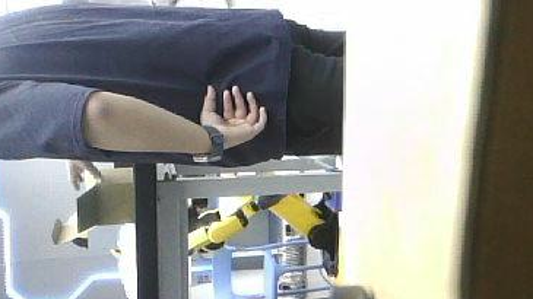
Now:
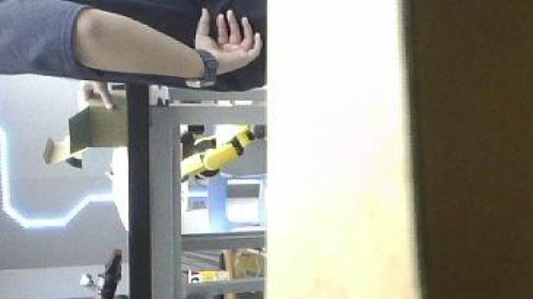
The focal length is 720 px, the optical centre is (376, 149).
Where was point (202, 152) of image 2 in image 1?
[206, 225]
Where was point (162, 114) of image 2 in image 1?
[169, 189]
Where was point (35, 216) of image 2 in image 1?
[39, 298]
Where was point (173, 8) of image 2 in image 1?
[179, 87]
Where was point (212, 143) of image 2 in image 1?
[216, 216]
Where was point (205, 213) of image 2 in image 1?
[209, 287]
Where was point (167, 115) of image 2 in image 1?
[173, 190]
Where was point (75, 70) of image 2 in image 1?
[84, 152]
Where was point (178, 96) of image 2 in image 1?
[184, 171]
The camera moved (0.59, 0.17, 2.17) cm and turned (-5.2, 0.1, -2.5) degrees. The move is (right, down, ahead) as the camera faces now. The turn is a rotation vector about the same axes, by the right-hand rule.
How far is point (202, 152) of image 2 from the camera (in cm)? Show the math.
Match in image 1: (206, 225)
Lens distortion: small
Without the rotation = (206, 225) rotated by (5.2, -0.1, 2.5) degrees = (204, 152)
Parallax in x = 204 − 202 = 2 px, too small to triangulate
Estimated depth ≈ 356.0 cm
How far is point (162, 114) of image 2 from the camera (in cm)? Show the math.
Match in image 1: (169, 189)
Lens distortion: small
Without the rotation = (169, 189) rotated by (5.2, -0.1, 2.5) degrees = (168, 115)
Parallax in x = 168 − 162 = 6 px, too small to triangulate
Estimated depth ≈ 173.3 cm
